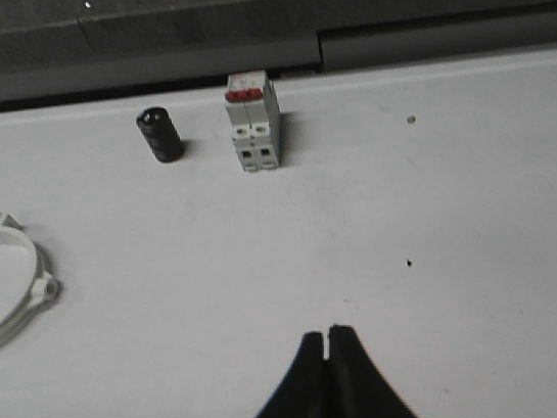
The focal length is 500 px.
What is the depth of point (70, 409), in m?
0.357
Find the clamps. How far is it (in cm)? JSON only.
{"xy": [31, 280], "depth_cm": 40.8}
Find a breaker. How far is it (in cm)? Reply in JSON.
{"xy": [251, 122], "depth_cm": 45.4}
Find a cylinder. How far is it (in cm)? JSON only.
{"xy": [161, 134], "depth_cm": 47.8}
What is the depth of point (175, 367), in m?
0.367
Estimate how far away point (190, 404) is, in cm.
34.8
